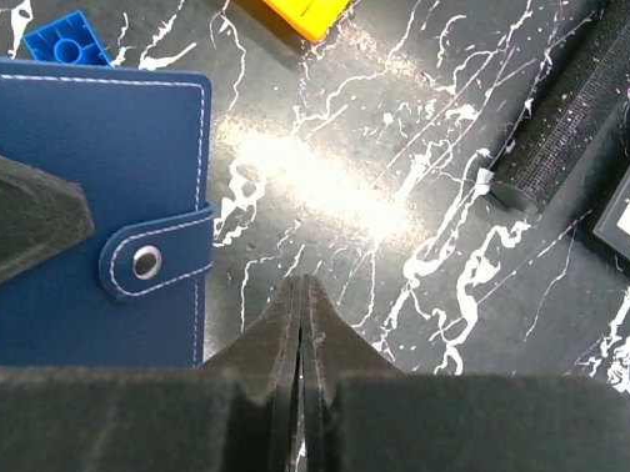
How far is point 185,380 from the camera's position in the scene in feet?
0.112

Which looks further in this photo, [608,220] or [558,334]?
[558,334]

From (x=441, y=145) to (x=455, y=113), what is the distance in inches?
0.95

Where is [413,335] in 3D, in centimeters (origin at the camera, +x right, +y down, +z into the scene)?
(6.6, 6.7, 33.3)

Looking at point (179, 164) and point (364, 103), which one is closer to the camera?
point (179, 164)

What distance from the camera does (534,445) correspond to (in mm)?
32

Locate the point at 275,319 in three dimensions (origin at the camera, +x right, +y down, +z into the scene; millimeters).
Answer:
(-9, 18, 108)

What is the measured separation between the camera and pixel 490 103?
0.334 meters

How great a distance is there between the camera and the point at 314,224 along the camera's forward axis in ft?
1.038

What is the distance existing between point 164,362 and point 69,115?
84 mm

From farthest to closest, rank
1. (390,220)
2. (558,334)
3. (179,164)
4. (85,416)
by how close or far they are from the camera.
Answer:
(558,334) > (390,220) > (179,164) > (85,416)

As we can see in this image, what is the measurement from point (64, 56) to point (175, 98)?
160mm

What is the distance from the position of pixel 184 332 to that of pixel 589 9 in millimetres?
356

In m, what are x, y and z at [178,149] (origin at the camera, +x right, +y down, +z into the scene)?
(-0.039, -0.025, 0.137)

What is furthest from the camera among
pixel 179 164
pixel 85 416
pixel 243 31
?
pixel 243 31

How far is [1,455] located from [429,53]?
1.104ft

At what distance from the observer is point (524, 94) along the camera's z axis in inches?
13.30

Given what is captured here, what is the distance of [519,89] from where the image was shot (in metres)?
0.337

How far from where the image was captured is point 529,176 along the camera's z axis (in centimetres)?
30.3

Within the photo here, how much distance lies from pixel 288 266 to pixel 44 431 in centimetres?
28.3

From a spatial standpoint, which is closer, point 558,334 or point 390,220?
point 390,220

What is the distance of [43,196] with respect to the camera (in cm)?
10.7

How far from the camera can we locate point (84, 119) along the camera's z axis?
0.377 feet
